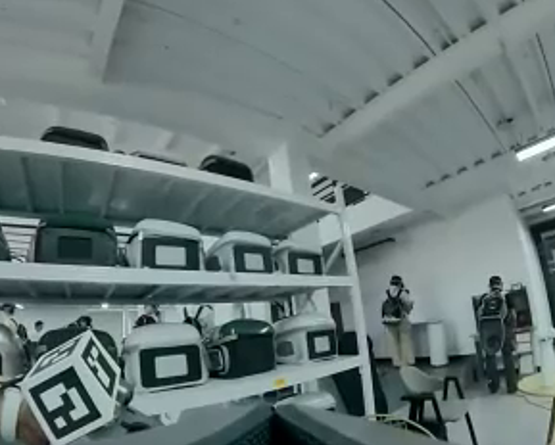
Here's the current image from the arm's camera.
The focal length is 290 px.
What's the z-distance of pixel 509,45 from the camera?
A. 675 cm B. 319 cm C. 71 cm D. 151 cm
Answer:
D
If I'm looking through this camera, how far away is pixel 461,185?
A. 598 cm B. 379 cm
Answer:
B
Which one is deeper in the image, pixel 227,135 or pixel 219,336?
A. pixel 227,135 B. pixel 219,336
Answer:
A
Depth of pixel 177,217 from the viewer?
A. 156 cm B. 930 cm C. 283 cm D. 513 cm
Answer:
A
Pixel 475,60 farther than pixel 150,348 by?
A. 152 cm B. 18 cm C. 36 cm D. 74 cm
Answer:
D
What is the true 3D distance from pixel 150,348 to pixel 219,336?
A. 15 cm B. 33 cm
Answer:
B
